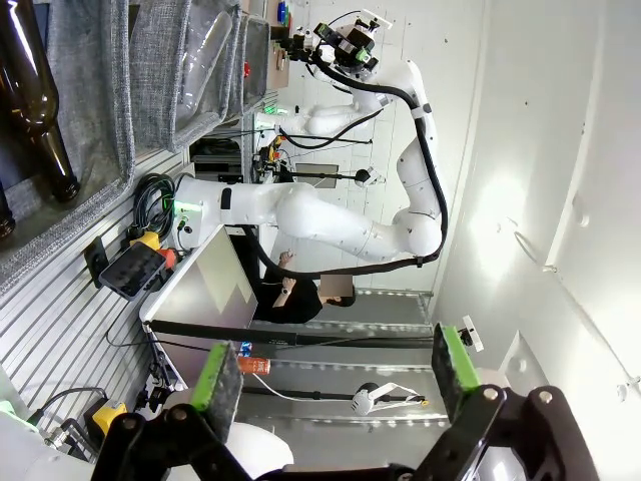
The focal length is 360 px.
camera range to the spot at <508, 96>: 2.747 meters.
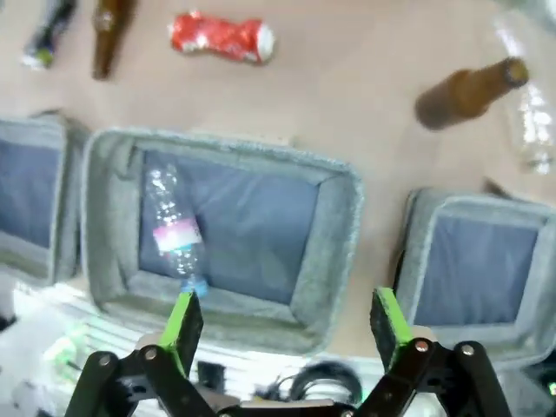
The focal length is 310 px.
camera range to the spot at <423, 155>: 0.373 meters.
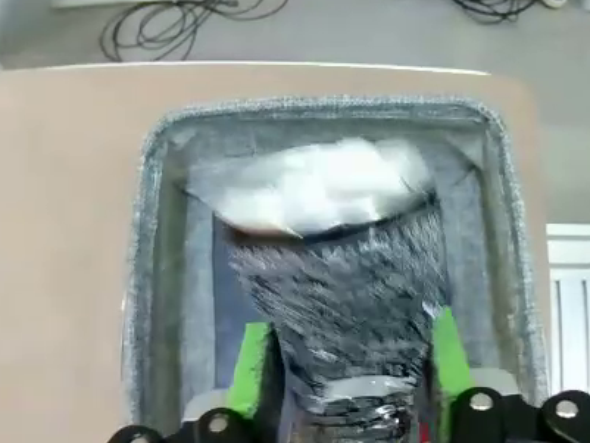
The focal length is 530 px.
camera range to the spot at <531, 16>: 1.460 meters.
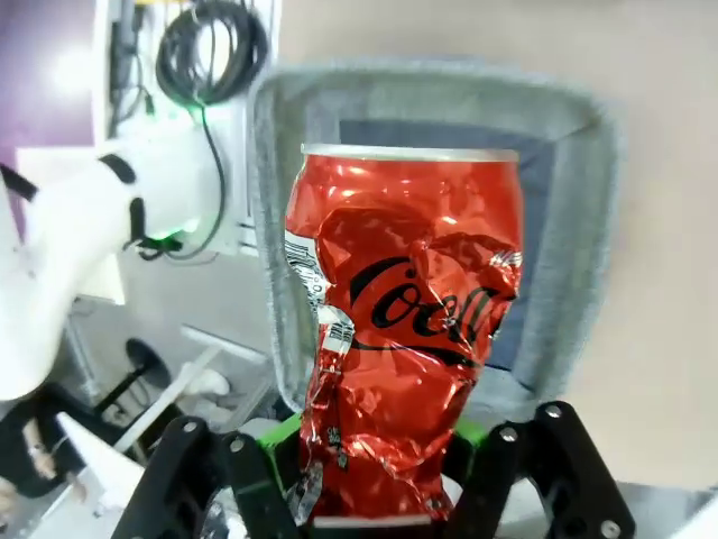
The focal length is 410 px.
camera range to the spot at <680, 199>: 0.235 meters.
